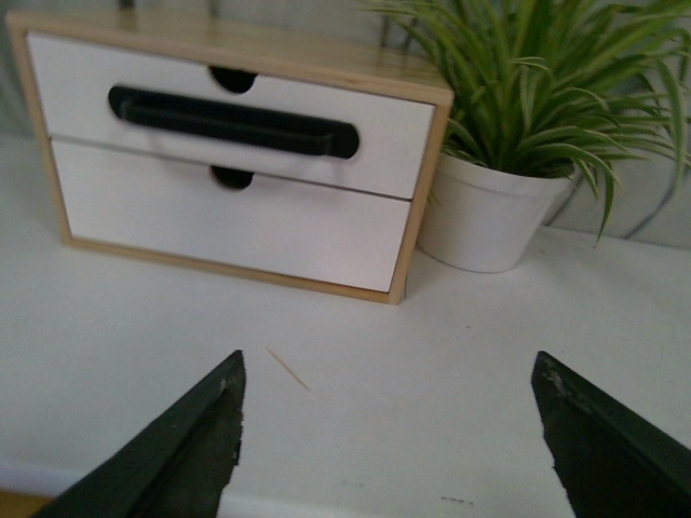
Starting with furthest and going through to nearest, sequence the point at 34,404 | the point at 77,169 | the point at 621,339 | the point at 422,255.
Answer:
the point at 422,255, the point at 621,339, the point at 77,169, the point at 34,404

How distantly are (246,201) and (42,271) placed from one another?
0.690 feet

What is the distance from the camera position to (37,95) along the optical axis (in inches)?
13.70

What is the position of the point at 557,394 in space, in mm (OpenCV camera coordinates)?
(44, 27, 88)

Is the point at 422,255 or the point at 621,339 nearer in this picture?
the point at 621,339

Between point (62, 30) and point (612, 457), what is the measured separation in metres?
0.414

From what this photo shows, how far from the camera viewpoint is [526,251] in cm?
57.4

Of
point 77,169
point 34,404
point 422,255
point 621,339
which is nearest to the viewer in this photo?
point 34,404

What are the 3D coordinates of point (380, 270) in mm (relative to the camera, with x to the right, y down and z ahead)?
(33, 6, 409)

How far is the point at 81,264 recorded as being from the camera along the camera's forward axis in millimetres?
418

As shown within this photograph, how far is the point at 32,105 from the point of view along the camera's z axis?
1.158 ft

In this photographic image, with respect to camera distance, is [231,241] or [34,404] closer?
[34,404]

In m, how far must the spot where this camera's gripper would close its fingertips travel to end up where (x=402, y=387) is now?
0.259

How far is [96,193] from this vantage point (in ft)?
1.291

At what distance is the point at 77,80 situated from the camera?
0.337 metres

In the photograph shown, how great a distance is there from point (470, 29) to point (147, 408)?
0.455m

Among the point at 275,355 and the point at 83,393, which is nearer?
the point at 83,393

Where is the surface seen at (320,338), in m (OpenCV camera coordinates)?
(-0.023, 0.065, 0.379)

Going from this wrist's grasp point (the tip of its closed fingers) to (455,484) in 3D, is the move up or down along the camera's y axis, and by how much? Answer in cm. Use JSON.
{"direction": "down", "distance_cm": 12.2}

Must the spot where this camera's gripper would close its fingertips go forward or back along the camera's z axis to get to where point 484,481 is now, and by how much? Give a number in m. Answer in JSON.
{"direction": "forward", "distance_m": 0.184}

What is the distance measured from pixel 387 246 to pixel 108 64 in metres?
0.268

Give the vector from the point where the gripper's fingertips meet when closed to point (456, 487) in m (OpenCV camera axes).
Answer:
(0.064, 0.123, 0.179)

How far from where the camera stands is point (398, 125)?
1.088 ft

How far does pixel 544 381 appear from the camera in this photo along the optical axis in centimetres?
9.4

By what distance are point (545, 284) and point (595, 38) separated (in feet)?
0.860

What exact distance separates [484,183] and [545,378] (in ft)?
1.196

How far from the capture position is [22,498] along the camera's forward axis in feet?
0.847
